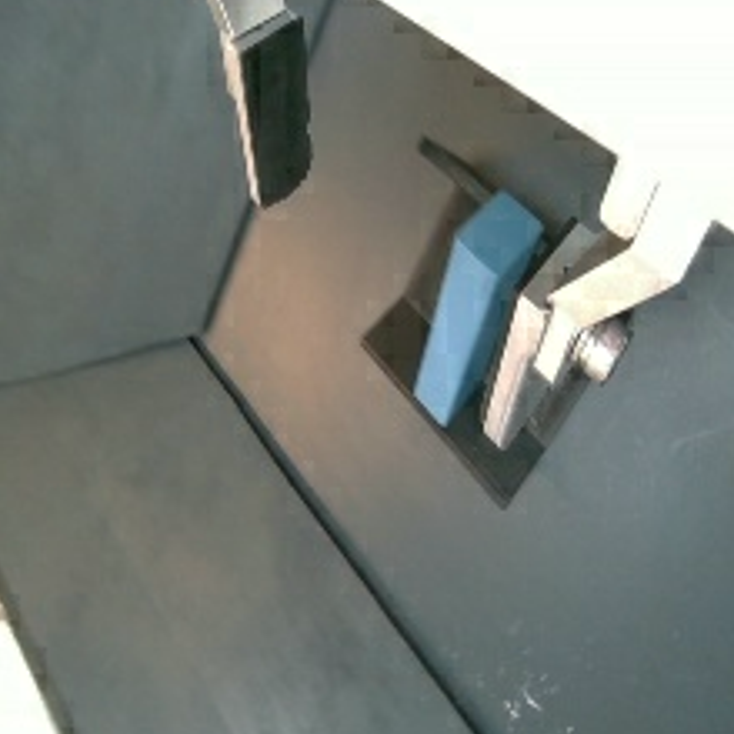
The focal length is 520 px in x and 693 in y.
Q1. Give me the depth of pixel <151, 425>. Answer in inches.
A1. 17.1

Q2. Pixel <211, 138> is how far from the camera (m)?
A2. 0.395

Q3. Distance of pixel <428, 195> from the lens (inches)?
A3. 13.7

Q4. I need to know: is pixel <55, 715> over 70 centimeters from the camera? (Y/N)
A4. N

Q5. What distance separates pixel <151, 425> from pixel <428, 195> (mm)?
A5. 268

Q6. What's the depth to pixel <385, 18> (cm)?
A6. 35.5

